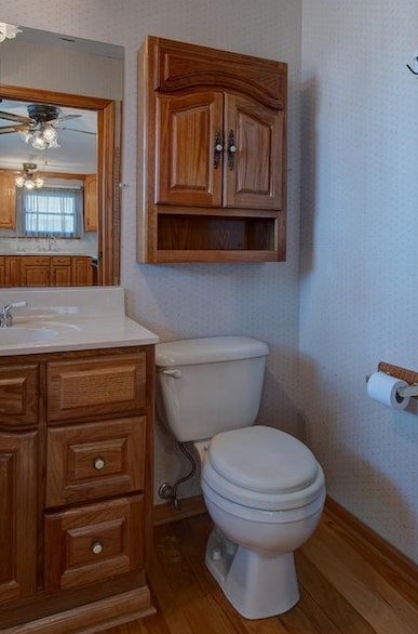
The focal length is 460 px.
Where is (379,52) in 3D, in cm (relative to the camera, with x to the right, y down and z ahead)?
(65, -101, 161)

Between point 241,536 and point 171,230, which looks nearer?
point 241,536

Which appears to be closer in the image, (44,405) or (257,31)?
(44,405)

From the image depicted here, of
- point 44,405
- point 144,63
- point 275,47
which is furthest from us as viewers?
point 275,47

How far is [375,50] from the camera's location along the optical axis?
1626mm

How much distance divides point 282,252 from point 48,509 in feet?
4.07

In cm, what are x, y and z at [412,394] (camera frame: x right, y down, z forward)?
(68, 25, 159)

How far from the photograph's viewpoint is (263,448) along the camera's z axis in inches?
64.6

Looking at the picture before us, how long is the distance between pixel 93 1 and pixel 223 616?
223 cm

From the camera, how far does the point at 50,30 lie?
5.32 feet

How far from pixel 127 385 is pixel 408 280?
1.02m

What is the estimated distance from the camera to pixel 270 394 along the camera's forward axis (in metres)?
2.23

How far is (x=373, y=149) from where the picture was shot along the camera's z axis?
170cm

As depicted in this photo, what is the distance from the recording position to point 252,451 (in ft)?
5.30

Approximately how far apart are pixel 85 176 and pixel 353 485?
65.3 inches

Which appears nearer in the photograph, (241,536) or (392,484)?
(241,536)

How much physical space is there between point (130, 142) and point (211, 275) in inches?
26.1

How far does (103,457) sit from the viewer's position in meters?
1.48

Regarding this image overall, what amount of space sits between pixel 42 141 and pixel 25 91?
19cm

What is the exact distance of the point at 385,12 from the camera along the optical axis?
5.12 ft

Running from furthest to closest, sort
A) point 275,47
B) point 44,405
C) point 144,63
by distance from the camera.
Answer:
point 275,47, point 144,63, point 44,405

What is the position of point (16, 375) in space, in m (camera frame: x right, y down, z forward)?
(-0.54, 0.15, 1.33)

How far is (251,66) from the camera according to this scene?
68.2 inches
